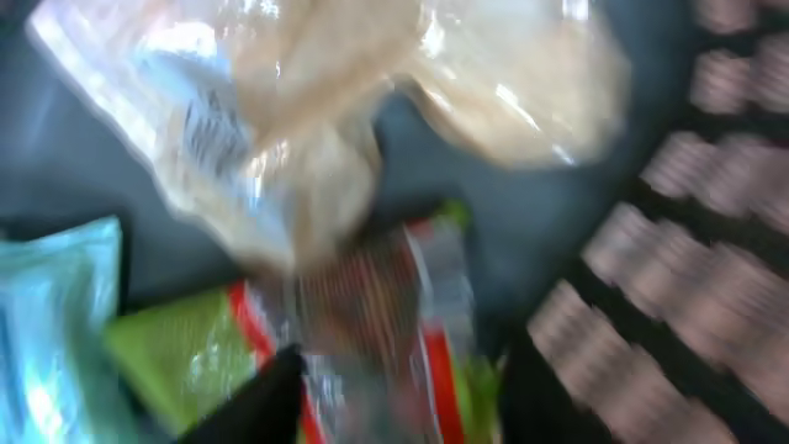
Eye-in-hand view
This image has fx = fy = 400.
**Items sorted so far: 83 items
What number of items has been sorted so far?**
83 items

**Could you estimate how far the red-and-green packet at pixel (413, 310) is from the fingertips of the gripper?**
57 millimetres.

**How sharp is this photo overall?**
The photo is quite blurry, with soft edges throughout.

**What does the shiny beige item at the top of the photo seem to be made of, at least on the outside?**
Its outside seems to be thin, glossy plastic.

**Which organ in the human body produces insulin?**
The pancreas

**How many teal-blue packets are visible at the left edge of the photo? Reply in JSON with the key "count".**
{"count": 1}

